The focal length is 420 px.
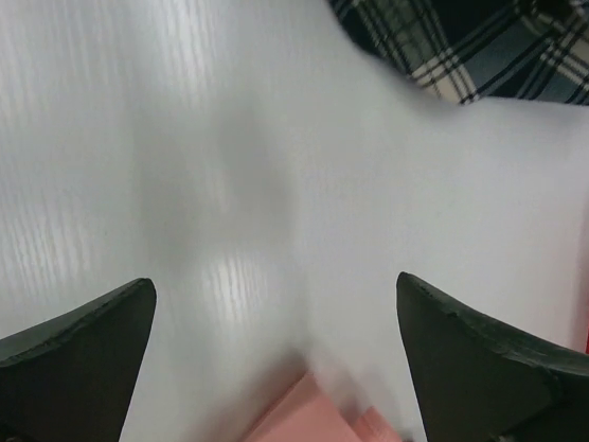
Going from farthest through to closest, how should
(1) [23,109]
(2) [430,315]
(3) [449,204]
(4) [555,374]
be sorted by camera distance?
(3) [449,204], (1) [23,109], (2) [430,315], (4) [555,374]

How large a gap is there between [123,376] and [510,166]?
25.4 centimetres

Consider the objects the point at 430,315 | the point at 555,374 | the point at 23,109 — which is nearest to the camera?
the point at 555,374

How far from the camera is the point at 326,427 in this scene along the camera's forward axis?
222mm

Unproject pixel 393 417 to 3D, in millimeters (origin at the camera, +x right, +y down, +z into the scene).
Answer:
(67, 132, 278)

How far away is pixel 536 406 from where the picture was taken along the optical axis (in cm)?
6.4

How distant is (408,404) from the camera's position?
28.0cm

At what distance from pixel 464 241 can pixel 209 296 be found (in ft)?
0.538

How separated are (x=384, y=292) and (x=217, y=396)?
4.59 inches

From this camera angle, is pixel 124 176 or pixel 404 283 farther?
pixel 124 176

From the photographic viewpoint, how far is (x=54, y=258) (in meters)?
0.197

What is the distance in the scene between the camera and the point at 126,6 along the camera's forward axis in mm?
187

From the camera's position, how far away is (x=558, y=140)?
0.914 feet

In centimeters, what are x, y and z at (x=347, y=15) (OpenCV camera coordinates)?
(2.7, -10.3, 21.1)

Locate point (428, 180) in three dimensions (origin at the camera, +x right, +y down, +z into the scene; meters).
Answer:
(0.080, -0.024, 0.253)

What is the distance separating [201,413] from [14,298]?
4.59 inches

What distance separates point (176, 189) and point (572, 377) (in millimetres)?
184

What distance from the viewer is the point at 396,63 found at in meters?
0.222

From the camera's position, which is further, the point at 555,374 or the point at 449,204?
the point at 449,204

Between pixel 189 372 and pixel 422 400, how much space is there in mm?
148

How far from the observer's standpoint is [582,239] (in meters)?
0.303

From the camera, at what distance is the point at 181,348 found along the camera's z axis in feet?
0.739

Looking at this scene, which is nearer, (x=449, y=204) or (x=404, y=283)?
(x=404, y=283)
